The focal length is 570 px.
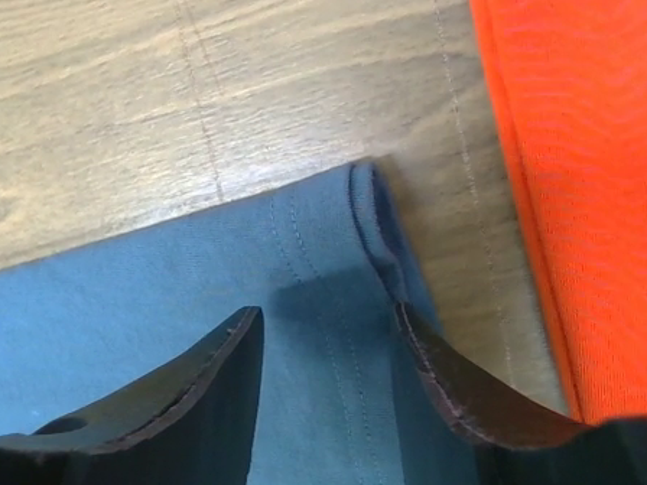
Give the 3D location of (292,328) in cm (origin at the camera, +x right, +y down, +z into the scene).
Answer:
(-0.9, 2.4, 16.1)

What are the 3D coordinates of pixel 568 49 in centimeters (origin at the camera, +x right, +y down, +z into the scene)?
(5.3, -4.1, 12.0)

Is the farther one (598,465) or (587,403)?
(587,403)

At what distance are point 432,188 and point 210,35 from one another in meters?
0.073

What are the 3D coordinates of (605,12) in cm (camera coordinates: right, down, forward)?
(5.9, -4.8, 11.6)

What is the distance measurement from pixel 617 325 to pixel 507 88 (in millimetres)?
60

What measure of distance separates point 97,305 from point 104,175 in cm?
4.0

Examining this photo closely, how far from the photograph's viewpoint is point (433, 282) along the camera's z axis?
0.150 meters

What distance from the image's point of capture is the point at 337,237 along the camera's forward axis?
0.479ft

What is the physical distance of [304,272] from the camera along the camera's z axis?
0.153 m

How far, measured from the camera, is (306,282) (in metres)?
0.154

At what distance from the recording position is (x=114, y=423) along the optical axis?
0.076 metres

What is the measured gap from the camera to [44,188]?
0.594ft

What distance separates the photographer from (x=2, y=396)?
0.664ft

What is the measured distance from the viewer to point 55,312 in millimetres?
185

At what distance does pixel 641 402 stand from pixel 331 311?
3.09 inches

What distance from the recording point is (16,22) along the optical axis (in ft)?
0.565

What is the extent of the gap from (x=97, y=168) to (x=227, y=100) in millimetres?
48

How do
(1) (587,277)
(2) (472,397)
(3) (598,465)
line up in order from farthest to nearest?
(1) (587,277)
(2) (472,397)
(3) (598,465)

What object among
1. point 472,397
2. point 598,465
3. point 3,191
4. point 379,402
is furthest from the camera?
point 3,191

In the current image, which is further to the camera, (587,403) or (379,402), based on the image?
(379,402)

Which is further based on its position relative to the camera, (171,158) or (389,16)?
(171,158)

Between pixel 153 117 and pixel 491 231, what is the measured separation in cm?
9.9
